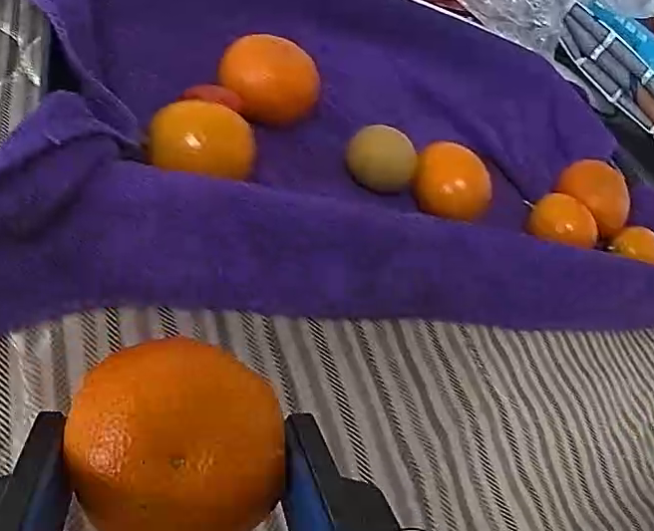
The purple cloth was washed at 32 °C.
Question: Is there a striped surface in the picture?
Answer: Yes, there is a striped surface in the picture.

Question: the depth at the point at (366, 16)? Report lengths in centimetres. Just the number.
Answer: 34.2

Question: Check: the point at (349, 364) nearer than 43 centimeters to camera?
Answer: Yes

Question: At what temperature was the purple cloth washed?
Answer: The purple cloth was washed at 32 °C.

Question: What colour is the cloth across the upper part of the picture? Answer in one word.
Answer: Purple

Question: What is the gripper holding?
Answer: An orange

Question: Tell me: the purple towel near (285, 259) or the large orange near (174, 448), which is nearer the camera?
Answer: large orange

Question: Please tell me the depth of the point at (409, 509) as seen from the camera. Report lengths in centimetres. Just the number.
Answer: 16.1

